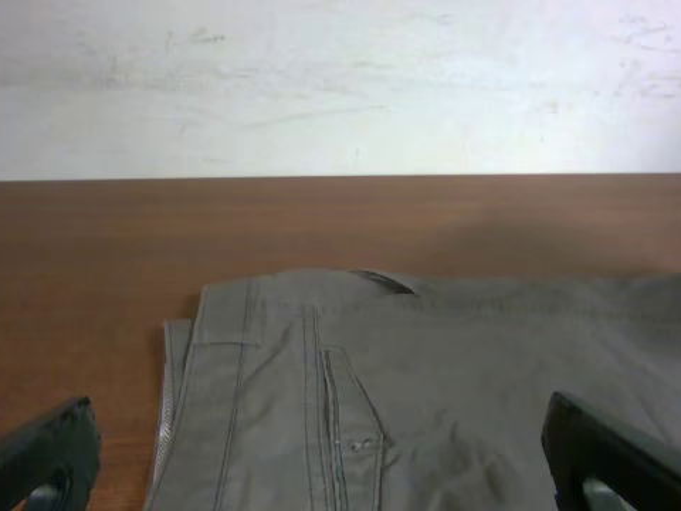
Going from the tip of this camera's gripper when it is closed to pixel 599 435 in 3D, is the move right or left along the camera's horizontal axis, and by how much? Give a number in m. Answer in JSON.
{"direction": "right", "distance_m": 0.048}

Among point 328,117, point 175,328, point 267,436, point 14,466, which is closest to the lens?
point 14,466

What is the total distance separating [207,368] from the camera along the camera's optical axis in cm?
32.7

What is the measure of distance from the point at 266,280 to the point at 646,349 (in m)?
0.32

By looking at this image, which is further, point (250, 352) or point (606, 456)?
point (250, 352)

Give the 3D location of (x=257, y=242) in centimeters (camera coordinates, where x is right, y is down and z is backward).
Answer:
(-8.6, -1.4, -47.6)

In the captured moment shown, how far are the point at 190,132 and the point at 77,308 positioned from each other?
0.28 m

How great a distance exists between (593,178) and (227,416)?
0.62 metres

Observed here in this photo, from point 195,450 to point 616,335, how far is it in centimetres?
34.0

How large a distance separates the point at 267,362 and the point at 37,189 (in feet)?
1.34

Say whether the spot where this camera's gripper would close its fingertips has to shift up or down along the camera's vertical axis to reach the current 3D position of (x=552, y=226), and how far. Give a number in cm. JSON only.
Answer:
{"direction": "up", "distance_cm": 6.8}

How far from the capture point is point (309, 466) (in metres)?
0.27

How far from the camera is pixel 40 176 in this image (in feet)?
1.85

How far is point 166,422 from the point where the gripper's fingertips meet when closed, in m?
0.23

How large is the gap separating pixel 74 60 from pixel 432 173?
0.46m

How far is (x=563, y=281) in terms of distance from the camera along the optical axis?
1.475 ft

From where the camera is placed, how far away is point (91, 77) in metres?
0.52

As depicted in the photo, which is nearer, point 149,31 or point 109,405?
point 109,405

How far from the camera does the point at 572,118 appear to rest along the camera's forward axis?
2.100 ft

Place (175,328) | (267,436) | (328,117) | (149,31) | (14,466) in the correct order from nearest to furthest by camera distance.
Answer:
(14,466) < (267,436) < (175,328) < (149,31) < (328,117)

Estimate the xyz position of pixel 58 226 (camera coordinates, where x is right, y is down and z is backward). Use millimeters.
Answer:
(-300, -31, -477)

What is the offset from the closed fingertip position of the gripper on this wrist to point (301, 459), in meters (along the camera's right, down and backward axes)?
(-0.019, 0.088, -0.178)

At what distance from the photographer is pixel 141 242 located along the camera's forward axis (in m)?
0.46

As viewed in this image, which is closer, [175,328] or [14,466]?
[14,466]

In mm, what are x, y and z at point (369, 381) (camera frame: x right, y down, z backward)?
(20, 89, -329)

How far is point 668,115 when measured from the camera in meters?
0.66

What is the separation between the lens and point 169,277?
0.42 m
